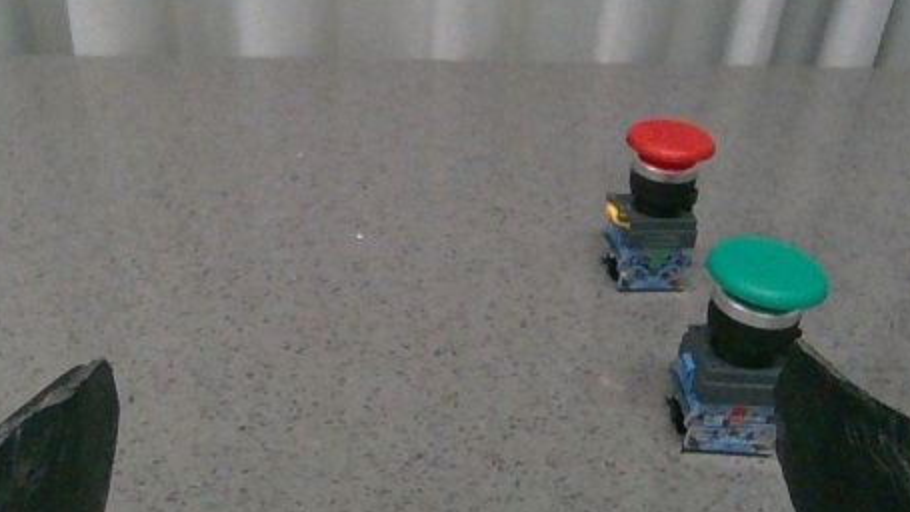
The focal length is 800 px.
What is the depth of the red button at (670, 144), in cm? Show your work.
Real size ≈ 3.8 cm
Edges: (626, 138), (715, 151)
Size in pixels = √((715 − 626)² + (151 − 138)²) = 90 px
Depth = focal length × real size / size in pixels = 800 × 3.8 / 90 = 33.8 cm
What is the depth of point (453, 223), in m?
0.442
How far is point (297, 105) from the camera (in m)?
0.592
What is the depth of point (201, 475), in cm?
28.6
